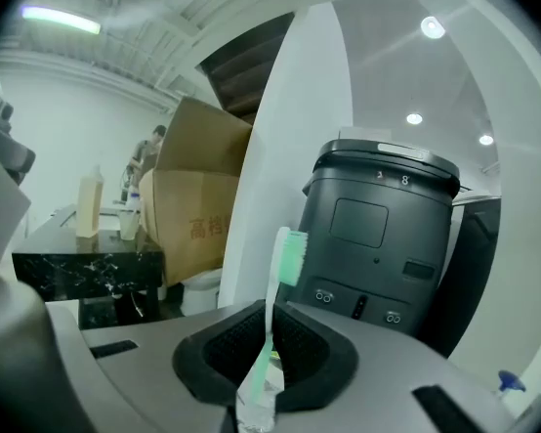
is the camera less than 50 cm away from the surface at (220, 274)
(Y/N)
N
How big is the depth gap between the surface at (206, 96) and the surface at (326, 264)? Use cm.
152.0 cm
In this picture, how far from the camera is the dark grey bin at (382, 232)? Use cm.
35.6 cm
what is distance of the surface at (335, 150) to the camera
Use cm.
40.9 cm
